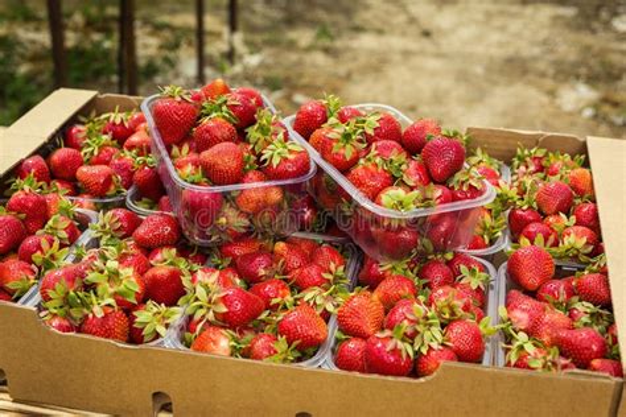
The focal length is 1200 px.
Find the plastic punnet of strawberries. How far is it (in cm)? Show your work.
Location: (391, 177)
Endpoints: (296, 115), (470, 230)
Size in the image = √((470 - 296)² + (230 - 115)²) = 209 px
Real size ≈ 16.7 cm
Distance = focal length · real size / size in the image = 1200 · 16.7 / 209 = 95.9 cm
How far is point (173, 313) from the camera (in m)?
0.917
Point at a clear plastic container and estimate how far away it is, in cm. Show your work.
Location: (383, 218)
Endpoints: (283, 120), (468, 239)
Size in the image = √((468 - 283)² + (239 - 120)²) = 220 px
Real size ≈ 17.4 cm
Distance = focal length · real size / size in the image = 1200 · 17.4 / 220 = 94.9 cm
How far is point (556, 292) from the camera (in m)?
0.944
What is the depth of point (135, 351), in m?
0.868
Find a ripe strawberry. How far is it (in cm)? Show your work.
Location: (173, 115)
Endpoints: (172, 144), (174, 87)
Size in the image = √((174 - 172)² + (144 - 87)²) = 57 px
Real size ≈ 4.8 cm
Distance = focal length · real size / size in the image = 1200 · 4.8 / 57 = 101.1 cm
